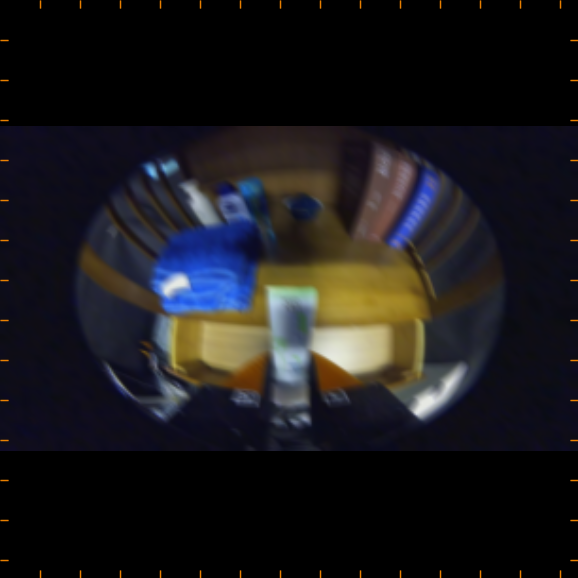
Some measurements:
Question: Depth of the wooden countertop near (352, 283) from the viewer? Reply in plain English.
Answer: 23.0 centimetres.

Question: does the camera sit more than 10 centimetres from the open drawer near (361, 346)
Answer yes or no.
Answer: Yes.

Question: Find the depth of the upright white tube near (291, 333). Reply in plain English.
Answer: Maybe 10.9 centimetres.

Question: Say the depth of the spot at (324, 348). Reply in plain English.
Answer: 29.1 centimetres or so.

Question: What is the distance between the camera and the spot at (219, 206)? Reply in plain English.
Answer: It's 22.8 centimetres away.

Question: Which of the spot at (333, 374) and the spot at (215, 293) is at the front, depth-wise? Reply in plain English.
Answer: Going with the spot at (333, 374).

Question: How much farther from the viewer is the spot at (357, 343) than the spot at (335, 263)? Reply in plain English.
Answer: By about 4.3 centimetres.

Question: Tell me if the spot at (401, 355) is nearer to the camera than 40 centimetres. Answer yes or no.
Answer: Yes.

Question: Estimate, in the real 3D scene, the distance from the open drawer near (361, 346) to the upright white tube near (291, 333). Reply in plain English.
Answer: It's about 25.5 centimetres.

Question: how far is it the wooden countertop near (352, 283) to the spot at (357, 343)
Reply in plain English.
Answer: Around 16.3 centimetres.

